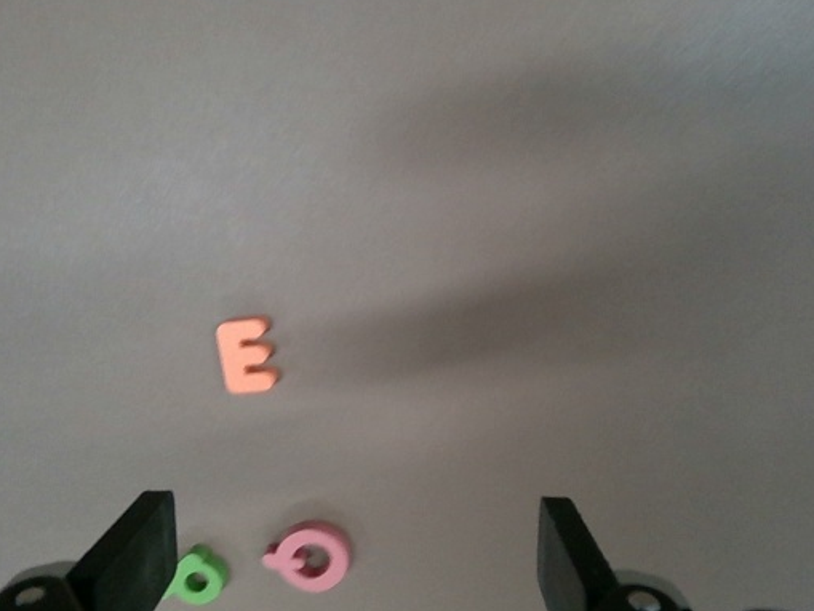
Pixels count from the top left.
- Need to know: does aligning with the small green letter at (199, 576) require a leftward move of the jaws?
1. No
2. Yes
- 2
- What distance is the small green letter at (199, 576) from the camera at?
1. 0.543 m
2. 0.999 m
3. 1.838 m
4. 0.295 m
- 4
- How far is the small green letter at (199, 576) from the tool's pointing line, up or down, in the wrist camera image?
1. 0.085 m up
2. 0.085 m down
- 2
